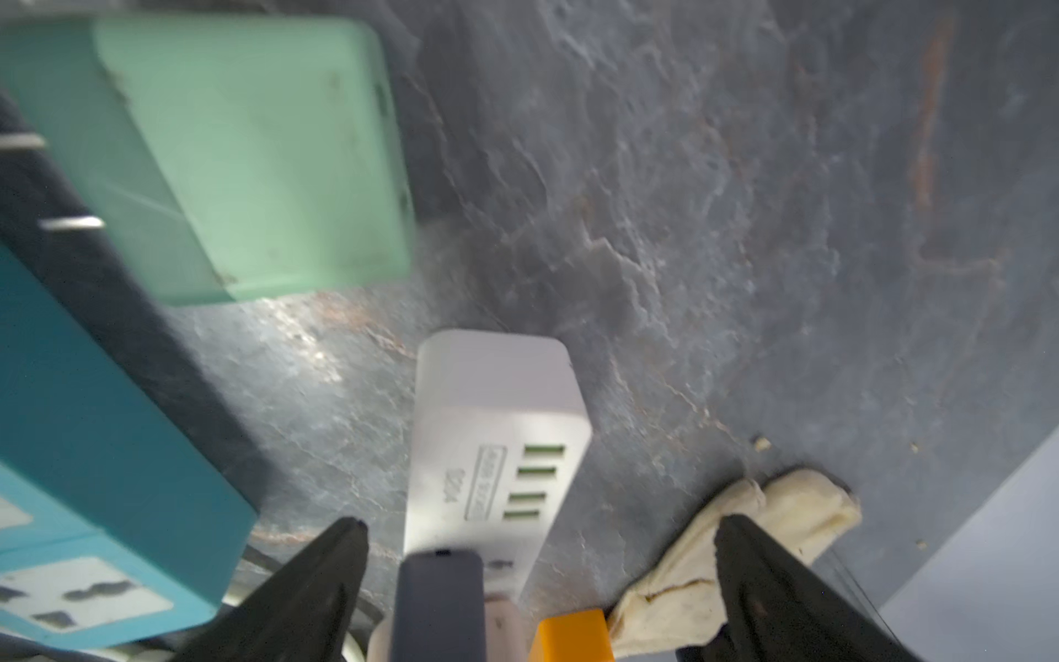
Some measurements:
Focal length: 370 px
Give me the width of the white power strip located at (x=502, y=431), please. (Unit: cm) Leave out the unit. 5
